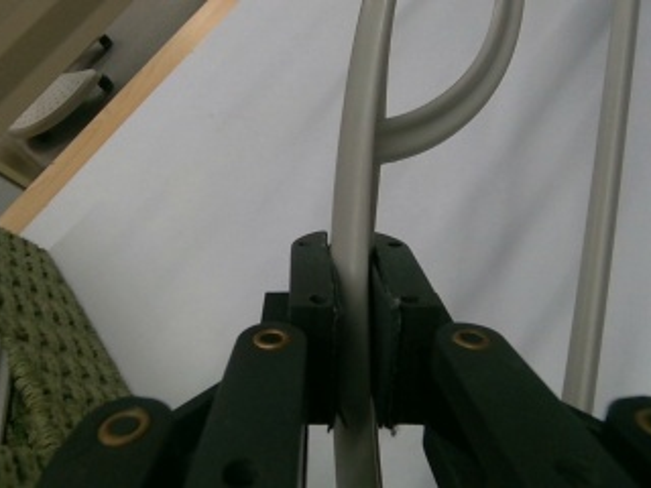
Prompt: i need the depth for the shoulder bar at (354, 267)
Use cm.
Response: 8.7 cm

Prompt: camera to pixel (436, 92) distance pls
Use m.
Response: 0.279 m

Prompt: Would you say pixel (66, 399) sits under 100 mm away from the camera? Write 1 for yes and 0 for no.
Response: 0

